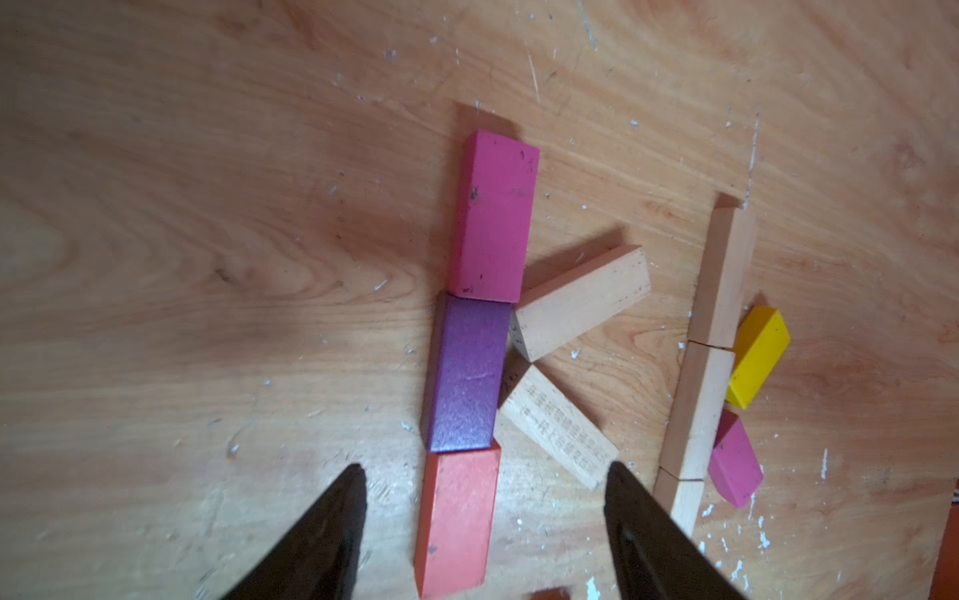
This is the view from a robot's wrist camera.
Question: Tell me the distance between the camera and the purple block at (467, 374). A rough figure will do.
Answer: 137 mm.

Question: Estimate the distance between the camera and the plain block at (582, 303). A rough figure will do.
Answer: 155 mm.

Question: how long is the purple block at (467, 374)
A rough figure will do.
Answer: 60 mm.

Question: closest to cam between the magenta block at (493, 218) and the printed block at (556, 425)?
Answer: The magenta block.

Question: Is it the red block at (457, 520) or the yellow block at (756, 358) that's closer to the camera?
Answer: The red block.

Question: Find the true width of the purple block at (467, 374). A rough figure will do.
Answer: 30 mm.

